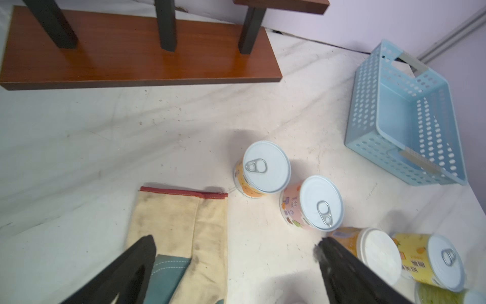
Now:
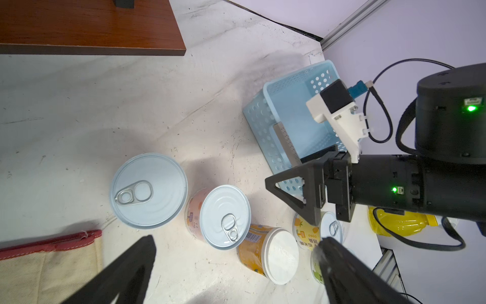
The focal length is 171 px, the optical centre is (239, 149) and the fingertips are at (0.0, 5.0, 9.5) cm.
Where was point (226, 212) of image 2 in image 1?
[321, 198]
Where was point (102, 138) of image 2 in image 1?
[228, 135]
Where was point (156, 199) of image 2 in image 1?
[269, 173]
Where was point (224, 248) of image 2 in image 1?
[320, 229]
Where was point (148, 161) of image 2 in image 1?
[264, 146]
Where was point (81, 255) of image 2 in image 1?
[218, 205]
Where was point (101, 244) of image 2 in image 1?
[227, 203]
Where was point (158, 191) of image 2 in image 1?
[271, 168]
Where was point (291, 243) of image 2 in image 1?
[390, 246]
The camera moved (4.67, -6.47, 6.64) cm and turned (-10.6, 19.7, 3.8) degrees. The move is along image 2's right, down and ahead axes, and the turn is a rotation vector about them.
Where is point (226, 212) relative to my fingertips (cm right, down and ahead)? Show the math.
Same point in image 1: (321, 198)
Lens distortion: small
Without the rotation = (321, 198) rotated by (10.6, -19.7, -3.8) degrees = (257, 159)
Parallax in y = 159 − 212 = -53 px
Pixels from centre = 159 − 149 = 10 px
Depth = (focal length × move down − pixels from centre × move ahead) ÷ parallax = (171 × (-6.47) − 10 × 6.64) ÷ (-53) = (-1106.37 − 66.4) ÷ (-53) = -1172.77 ÷ (-53) = 22.1 cm
Right of the camera ≈ -1.7 cm
Down from the camera ≈ 7.5 cm
From the fingertips = (right, down, depth) − fingertips = (-1.7, 7.5, 22.1) − (0.0, 5.0, 9.5) = (-1.7, 2.5, 12.6) cm
Between the fingers? no
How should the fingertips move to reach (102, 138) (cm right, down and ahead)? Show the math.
Same point in image 1: (228, 135)
Lens distortion: small
Without the rotation = (228, 135) rotated by (10.6, -19.7, -3.8) degrees = (161, 102)
Parallax in x = 161 − 102 = 59 px
Pixels from centre = 161 − 239 = -78 px
Depth = (focal length × move right − pixels from centre × move ahead) ÷ parallax = (171 × 4.67 − (-78) × 6.64) ÷ 59 = (798.57 − (-517.92)) ÷ 59 = 1316.49 ÷ 59 = 22.3 cm
Right of the camera ≈ -17.9 cm
Down from the camera ≈ -1.3 cm
From the fingertips = (right, down, depth) − fingertips = (-17.9, -1.3, 22.3) − (0.0, 5.0, 9.5) = (-17.9, -6.3, 12.8) cm
Between the fingers? no
